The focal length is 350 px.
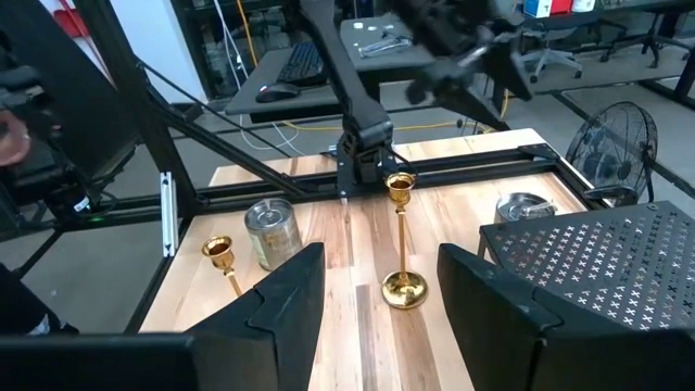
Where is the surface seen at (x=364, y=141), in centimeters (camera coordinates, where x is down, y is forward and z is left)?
(-9.4, 61.0, -1.7)

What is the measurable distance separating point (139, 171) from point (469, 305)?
10.461 ft

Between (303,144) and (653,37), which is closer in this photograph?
(303,144)

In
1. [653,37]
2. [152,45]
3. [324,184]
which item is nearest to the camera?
[324,184]

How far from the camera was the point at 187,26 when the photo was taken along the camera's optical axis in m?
3.08

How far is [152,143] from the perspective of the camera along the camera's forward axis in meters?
0.60

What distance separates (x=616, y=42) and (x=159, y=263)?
174.74 inches

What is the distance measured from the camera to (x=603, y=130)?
4.851 ft

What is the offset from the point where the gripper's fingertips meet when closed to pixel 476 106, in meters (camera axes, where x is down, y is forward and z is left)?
(-0.115, 0.269, -0.121)

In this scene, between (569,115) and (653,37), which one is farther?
(653,37)

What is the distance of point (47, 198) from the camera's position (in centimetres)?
65.7

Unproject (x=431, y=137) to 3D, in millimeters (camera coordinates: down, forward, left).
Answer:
(-427, 2551, -559)

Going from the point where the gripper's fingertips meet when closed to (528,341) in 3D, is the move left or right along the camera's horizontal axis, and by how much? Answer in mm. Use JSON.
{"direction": "right", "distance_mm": 20}

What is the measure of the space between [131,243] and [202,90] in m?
2.95

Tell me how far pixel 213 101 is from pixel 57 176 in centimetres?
309.2

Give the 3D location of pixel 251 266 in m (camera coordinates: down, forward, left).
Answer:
(0.116, 0.577, 0.171)

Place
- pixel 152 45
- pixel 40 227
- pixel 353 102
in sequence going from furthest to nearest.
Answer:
pixel 152 45 > pixel 40 227 > pixel 353 102

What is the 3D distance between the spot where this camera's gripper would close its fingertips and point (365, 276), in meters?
0.44

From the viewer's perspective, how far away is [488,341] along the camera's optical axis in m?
0.08

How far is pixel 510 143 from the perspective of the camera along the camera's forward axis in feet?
2.56

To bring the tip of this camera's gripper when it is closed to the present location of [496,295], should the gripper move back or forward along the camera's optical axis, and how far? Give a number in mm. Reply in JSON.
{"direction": "back", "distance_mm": 38}

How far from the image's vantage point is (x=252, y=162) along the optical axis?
0.65 m

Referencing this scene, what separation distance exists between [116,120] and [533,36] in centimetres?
382.6

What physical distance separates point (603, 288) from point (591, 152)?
142.9 centimetres

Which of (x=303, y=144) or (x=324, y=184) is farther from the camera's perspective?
(x=303, y=144)

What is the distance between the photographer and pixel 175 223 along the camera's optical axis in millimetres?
646

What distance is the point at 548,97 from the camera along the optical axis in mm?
2928
